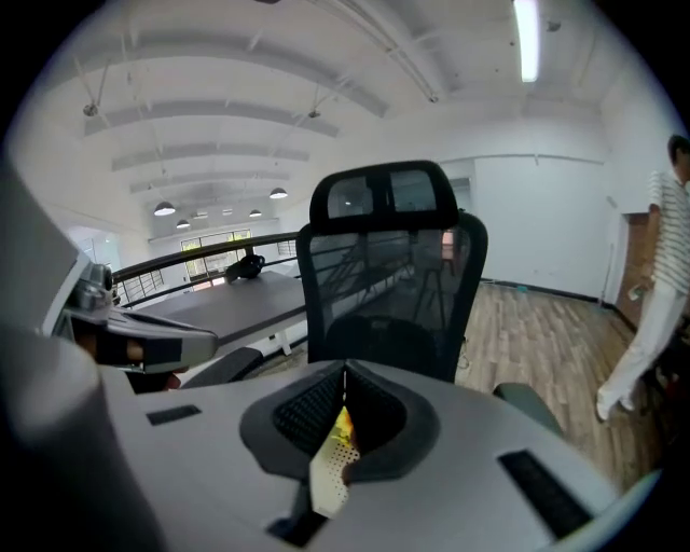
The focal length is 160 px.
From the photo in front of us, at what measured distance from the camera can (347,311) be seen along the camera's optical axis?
44.6cm

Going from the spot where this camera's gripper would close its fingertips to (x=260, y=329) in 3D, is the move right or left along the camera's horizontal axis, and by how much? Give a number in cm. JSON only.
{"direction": "left", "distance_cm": 23.6}

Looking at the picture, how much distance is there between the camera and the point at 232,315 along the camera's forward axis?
46.3 cm

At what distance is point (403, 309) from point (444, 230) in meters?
0.213

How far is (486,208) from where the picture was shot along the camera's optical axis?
6.816 feet

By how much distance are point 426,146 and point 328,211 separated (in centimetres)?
338.9

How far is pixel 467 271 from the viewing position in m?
0.323

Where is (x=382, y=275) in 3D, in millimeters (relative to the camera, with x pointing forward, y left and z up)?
(406, -88, 6)

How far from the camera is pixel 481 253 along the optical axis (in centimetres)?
30.7

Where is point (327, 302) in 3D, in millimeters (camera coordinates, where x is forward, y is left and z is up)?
(468, 59, -72)

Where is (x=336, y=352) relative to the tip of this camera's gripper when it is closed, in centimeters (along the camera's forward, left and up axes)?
(34.8, 2.4, -16.5)

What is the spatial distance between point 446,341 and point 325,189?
1.578ft

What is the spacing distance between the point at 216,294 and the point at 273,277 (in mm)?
335

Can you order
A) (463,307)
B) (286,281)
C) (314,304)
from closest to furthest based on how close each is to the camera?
(463,307), (314,304), (286,281)

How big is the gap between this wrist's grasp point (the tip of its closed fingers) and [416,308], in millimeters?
322

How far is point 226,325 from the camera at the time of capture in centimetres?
40.2

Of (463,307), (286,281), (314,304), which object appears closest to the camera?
(463,307)

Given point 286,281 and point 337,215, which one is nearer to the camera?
point 337,215

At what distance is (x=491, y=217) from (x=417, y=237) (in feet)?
9.588

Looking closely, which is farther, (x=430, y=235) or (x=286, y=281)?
(x=286, y=281)

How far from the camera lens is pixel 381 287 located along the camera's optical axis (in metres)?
0.409

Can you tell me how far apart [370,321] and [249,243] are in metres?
1.099

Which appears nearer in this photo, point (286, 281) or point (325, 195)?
point (325, 195)

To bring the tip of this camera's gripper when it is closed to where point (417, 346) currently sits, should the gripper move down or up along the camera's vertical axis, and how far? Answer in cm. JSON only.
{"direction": "down", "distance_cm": 12.0}

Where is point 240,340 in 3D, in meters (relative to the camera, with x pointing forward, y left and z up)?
(0.371, 0.282, -0.165)

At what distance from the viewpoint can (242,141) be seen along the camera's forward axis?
2848 mm

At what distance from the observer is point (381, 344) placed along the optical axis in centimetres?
41.0
